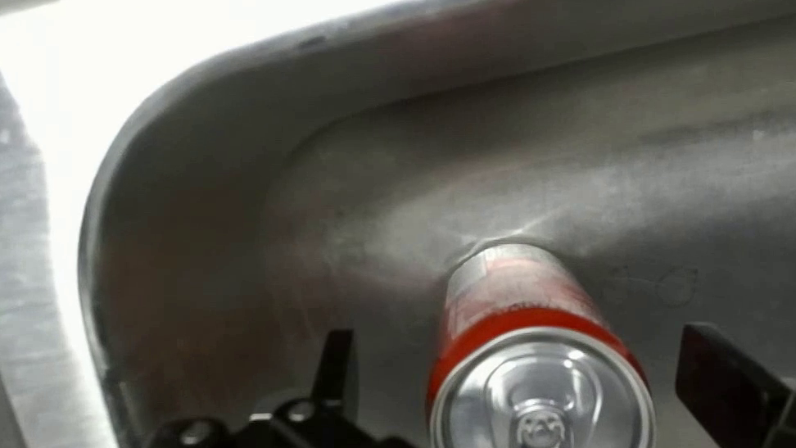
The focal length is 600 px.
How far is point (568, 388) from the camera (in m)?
0.143
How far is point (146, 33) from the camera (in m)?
0.112
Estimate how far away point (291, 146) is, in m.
0.212
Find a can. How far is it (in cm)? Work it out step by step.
Location: (540, 395)
Endpoints: (432, 371), (631, 354)
Span in pixels = √((631 − 432)² + (371 − 354)²) = 200 px
Real span ≈ 4.8 cm
Distance from the camera = focal length × real span ÷ span in pixels = 600 × 4.8 ÷ 200 = 14.4 cm
